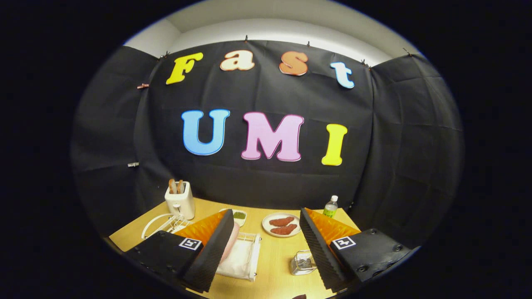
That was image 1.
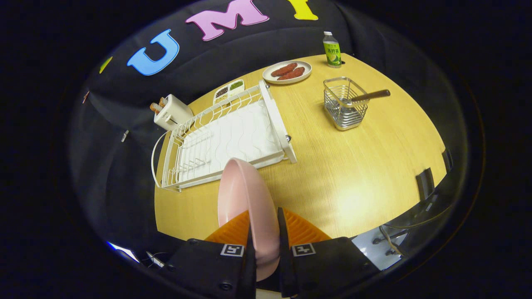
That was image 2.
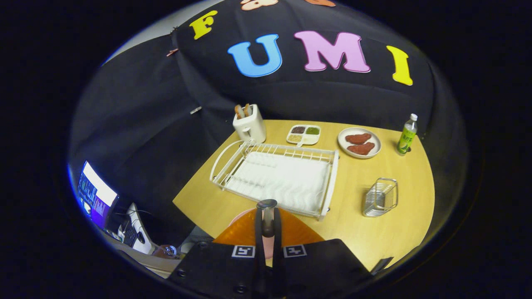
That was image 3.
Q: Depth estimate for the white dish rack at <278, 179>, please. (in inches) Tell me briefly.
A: Estimated at 19.1 inches.
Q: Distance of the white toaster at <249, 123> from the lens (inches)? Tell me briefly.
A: Approximately 22.9 inches.
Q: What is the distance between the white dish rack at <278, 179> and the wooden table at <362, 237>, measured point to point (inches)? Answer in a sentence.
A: They're about 14.5 inches apart.
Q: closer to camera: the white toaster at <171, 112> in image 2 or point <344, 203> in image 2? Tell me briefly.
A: Point <344, 203> in image 2, it seems.
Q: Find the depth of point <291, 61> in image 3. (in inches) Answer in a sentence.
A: It's about 20.9 inches away.
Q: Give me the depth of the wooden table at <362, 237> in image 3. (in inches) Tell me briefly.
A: Somewhere near 9.4 inches.
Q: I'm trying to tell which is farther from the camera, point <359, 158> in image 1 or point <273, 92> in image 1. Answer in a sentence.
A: Point <359, 158> in image 1 sits farther back.
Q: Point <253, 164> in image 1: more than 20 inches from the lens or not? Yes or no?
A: yes
